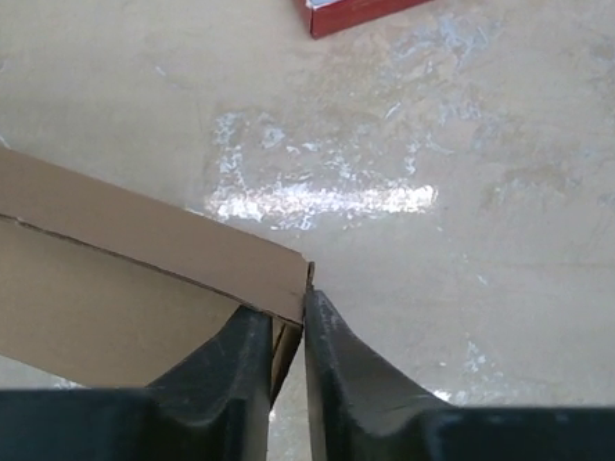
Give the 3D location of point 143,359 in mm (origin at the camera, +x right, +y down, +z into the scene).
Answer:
(-51, 40, 167)

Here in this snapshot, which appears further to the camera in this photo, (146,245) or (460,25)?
(460,25)

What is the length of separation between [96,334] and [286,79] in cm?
24.9

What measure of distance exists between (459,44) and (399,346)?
0.21 m

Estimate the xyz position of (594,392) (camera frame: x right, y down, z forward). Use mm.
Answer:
(192, 109, 366)

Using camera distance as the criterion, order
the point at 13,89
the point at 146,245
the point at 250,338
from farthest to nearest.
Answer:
the point at 13,89
the point at 146,245
the point at 250,338

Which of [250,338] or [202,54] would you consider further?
[202,54]

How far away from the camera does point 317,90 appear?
0.37 meters

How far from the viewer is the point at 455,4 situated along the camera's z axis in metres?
0.38

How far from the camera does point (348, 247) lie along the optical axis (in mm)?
365

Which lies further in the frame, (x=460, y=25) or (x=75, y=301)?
(x=460, y=25)

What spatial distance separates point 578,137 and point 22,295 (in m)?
0.36

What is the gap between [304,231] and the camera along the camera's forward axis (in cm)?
36.4

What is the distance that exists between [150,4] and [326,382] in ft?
1.16

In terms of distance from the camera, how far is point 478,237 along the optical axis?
37.0 cm

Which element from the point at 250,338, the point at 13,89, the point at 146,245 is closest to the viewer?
the point at 250,338

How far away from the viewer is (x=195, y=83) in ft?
1.21

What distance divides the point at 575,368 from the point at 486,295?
0.08 m

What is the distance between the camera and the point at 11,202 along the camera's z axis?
16.1 cm

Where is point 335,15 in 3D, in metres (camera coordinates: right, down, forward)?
(0.018, -0.138, 0.352)

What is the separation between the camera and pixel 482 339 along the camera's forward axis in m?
0.36

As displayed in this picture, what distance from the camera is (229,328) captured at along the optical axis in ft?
0.37

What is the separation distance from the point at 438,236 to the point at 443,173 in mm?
43
